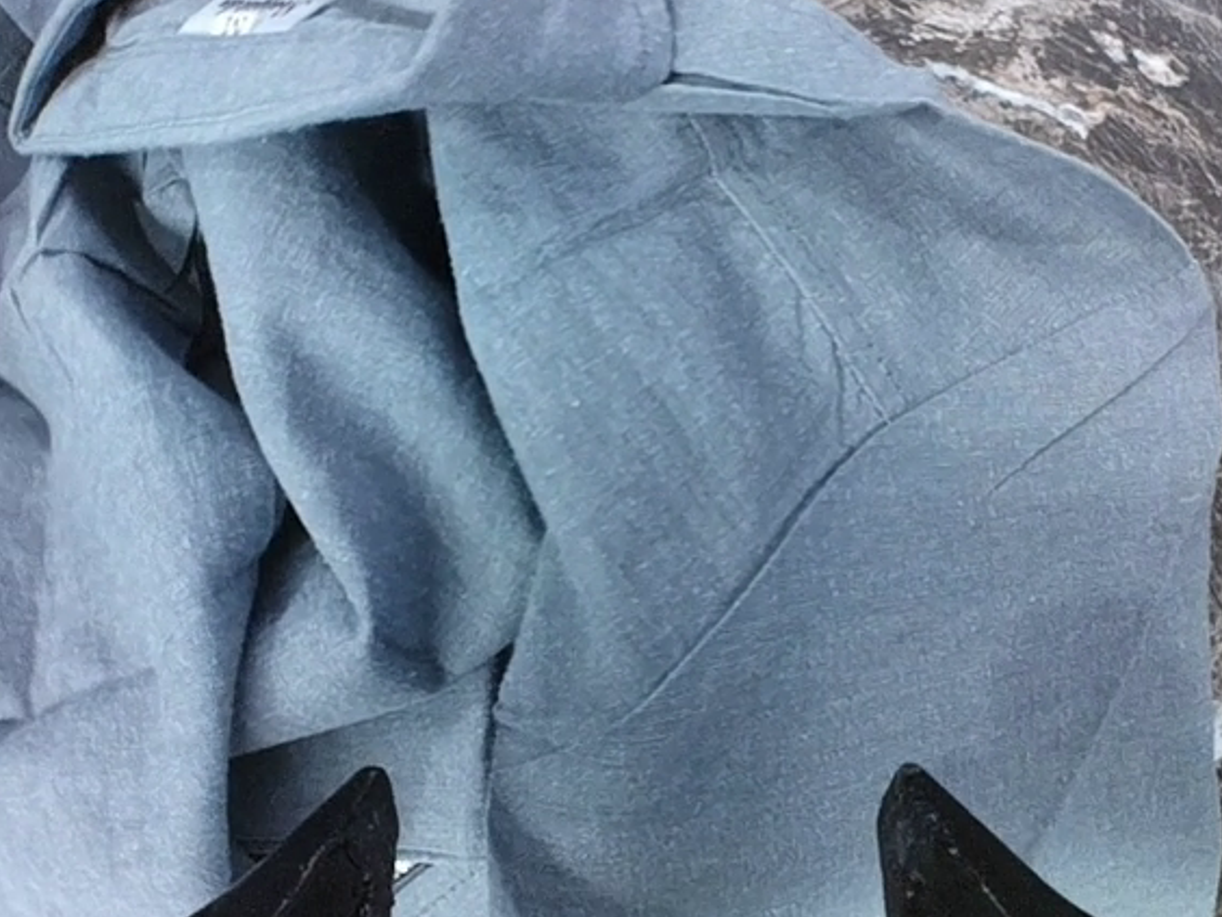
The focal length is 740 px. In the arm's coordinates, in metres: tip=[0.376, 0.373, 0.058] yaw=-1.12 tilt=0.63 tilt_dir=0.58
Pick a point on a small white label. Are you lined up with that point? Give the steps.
Small white label: pixel (256, 3)
Going straight down, the gripper lands at: (661, 742)
Offset right in the image ≈ -0.081 m
Offset up in the image ≈ 0.148 m
Image right, in the arm's axes = (cos(yaw), sin(yaw)) = (cos(-1.12), sin(-1.12)) = (0.436, -0.900)
Image up, in the arm's axes = (-sin(yaw), cos(yaw)) = (0.900, 0.436)
Move = offset right * image right + offset up * image up = -0.081 * (0.436, -0.900) + 0.148 * (0.900, 0.436) = (0.098, 0.137) m
New position = tip + move = (0.376, 0.373) + (0.098, 0.137) = (0.474, 0.510) m
Length of the move = sqrt(0.098^2 + 0.137^2) = 0.168 m
Lined up (within 0.02 m)? 0.168 >= 0.02, so no
